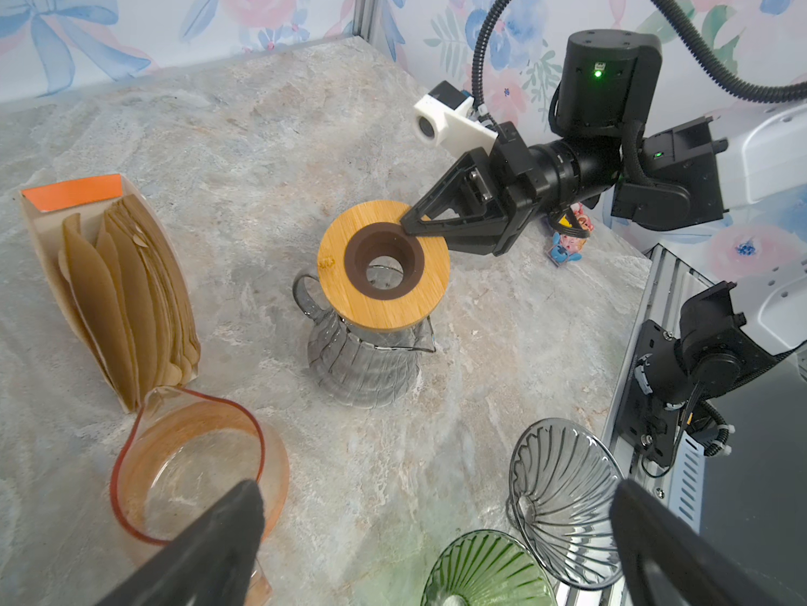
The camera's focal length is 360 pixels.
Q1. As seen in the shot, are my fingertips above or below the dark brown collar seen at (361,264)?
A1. below

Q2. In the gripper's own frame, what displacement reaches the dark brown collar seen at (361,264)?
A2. left 2.3 in / down 1.0 in / forward 8.0 in

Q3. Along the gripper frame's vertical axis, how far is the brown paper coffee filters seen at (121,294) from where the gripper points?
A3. down 1.1 in

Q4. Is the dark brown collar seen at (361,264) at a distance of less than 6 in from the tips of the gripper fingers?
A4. no

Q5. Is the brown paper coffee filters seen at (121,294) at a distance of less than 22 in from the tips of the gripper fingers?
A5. yes

